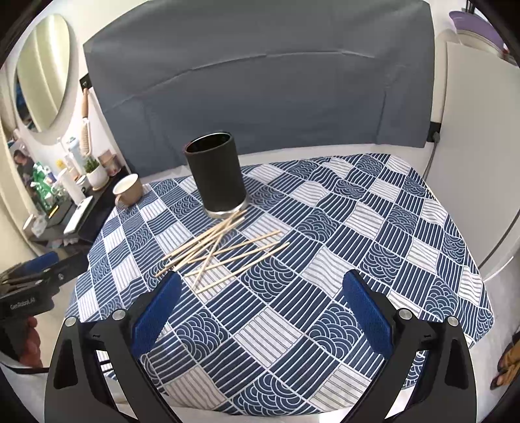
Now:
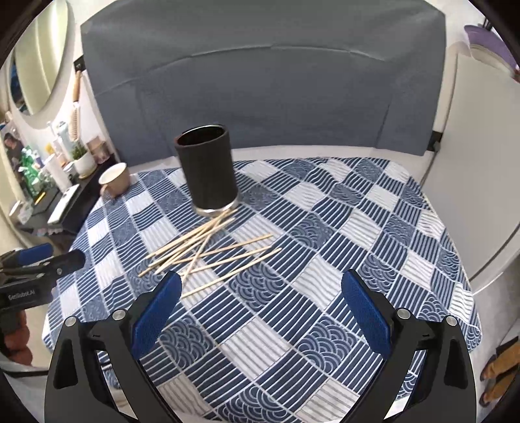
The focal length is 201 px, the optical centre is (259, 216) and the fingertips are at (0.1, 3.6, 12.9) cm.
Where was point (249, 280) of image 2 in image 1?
[260, 273]
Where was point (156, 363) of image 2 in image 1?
[174, 356]
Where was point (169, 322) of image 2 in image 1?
[185, 317]
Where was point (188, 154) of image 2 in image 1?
[196, 161]
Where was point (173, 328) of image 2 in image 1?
[189, 322]
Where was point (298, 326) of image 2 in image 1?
[309, 313]
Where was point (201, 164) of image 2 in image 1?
[210, 170]
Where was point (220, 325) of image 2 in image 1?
[234, 316]
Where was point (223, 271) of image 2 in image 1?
[235, 267]
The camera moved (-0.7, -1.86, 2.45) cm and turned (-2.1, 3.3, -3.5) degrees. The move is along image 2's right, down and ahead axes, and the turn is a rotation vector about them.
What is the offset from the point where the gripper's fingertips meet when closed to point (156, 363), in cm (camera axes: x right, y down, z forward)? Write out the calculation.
Match in image 1: (174, 356)
Lens distortion: too large to triangulate
Depth by eye ≈ 21.3 cm
Right of the camera ≈ -15.7 cm
Down from the camera ≈ 22.4 cm
From the fingertips = (right, down, depth) - fingertips = (-15.7, 22.4, 21.3) - (0.1, 3.6, 12.9) = (-15.8, 18.8, 8.4) cm
Between the fingers? no
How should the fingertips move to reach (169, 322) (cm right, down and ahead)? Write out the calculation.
Match in image 1: (185, 317)
Lens distortion: too large to triangulate
Depth by eye ≈ 26.4 cm
Right of the camera ≈ -14.4 cm
Down from the camera ≈ 16.9 cm
From the fingertips = (right, down, depth) - fingertips = (-14.4, 16.9, 26.4) - (0.1, 3.6, 12.9) = (-14.5, 13.3, 13.5) cm
Between the fingers? no
